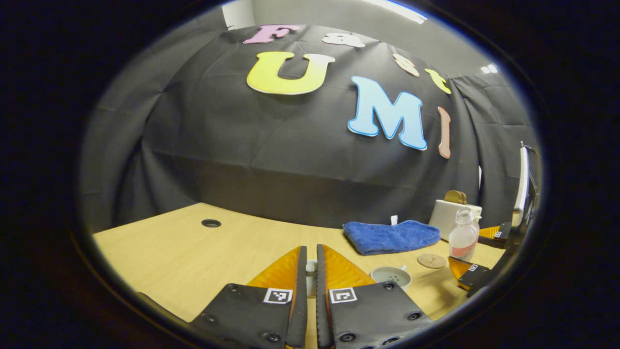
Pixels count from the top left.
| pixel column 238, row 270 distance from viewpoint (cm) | 20.1 |
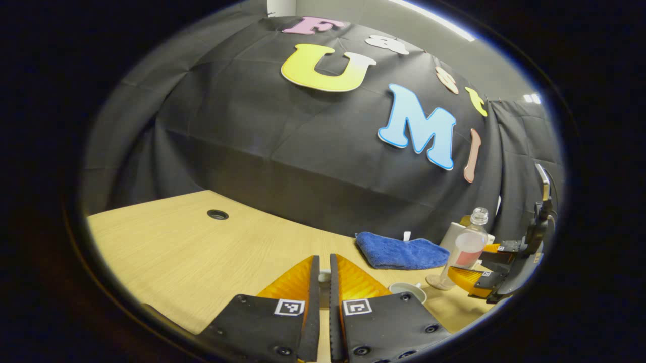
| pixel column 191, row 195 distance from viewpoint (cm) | 39.0 |
